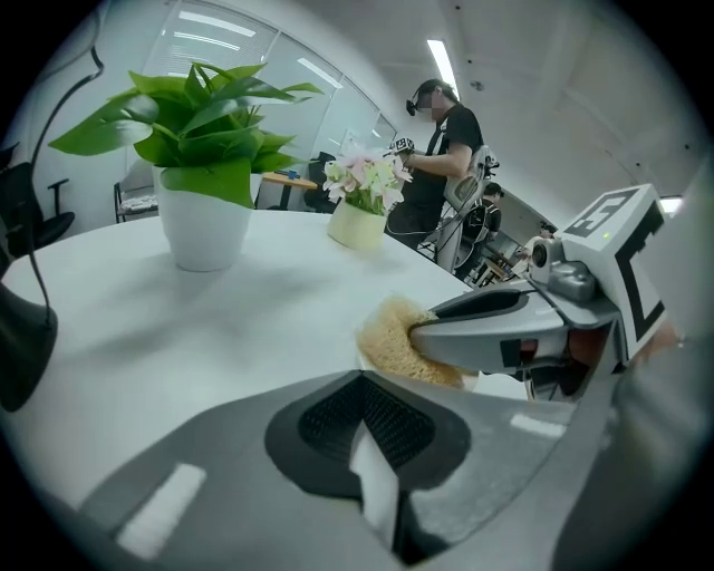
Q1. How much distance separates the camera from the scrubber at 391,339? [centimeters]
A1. 11.6 centimeters

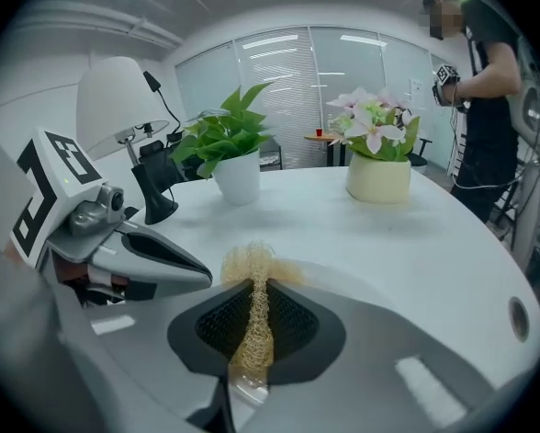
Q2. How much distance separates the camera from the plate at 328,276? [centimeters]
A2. 12.4 centimeters

